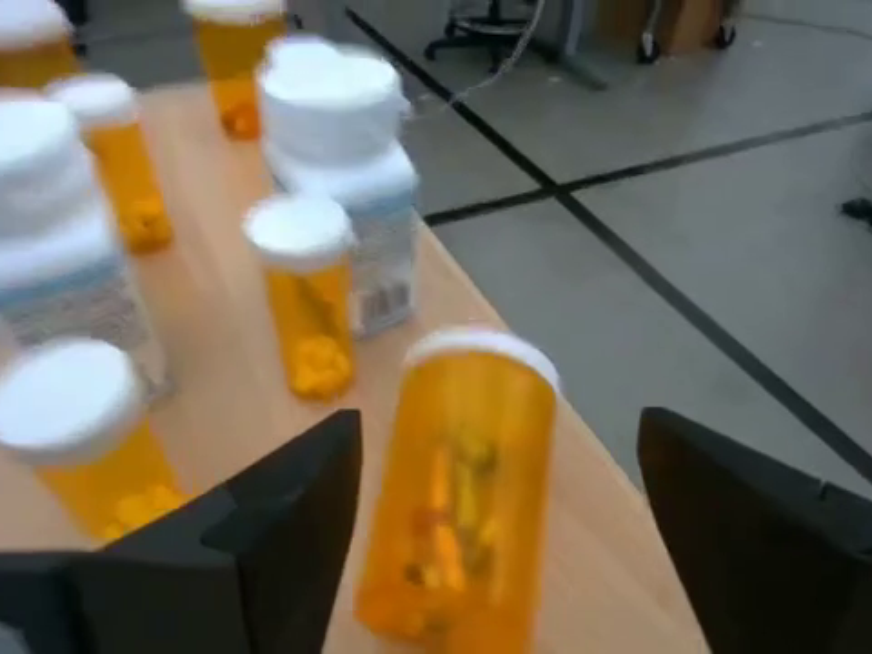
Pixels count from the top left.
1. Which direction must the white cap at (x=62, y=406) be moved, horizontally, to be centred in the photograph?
right
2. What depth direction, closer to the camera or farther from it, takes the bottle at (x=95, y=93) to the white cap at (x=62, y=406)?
closer
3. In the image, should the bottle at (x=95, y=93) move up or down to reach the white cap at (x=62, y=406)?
down
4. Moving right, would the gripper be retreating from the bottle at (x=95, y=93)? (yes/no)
yes
